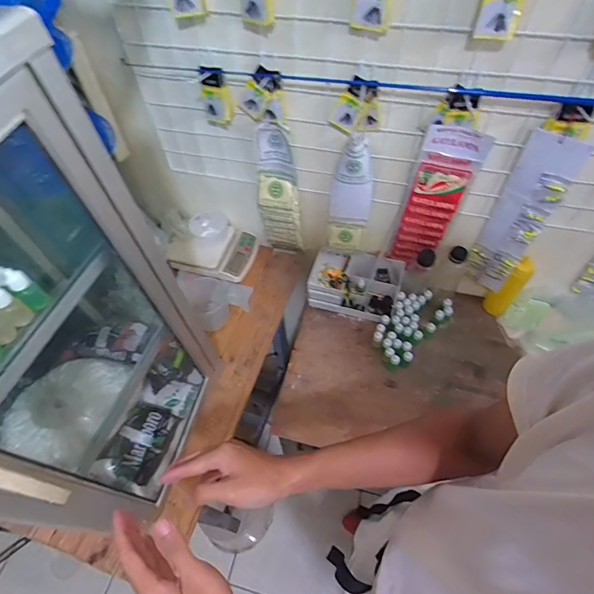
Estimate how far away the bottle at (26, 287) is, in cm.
41.1
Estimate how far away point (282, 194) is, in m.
0.917
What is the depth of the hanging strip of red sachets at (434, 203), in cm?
84.7
